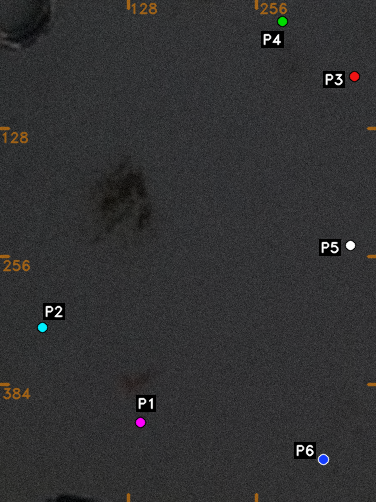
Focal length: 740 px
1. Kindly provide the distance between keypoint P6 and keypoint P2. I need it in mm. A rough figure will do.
150
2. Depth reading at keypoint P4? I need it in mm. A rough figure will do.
223
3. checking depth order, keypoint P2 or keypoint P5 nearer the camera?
keypoint P2
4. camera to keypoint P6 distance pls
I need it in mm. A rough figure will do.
306
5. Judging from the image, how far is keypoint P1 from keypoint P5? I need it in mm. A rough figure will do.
100
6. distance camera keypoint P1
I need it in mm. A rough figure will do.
235
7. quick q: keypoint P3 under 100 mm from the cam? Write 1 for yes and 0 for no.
0
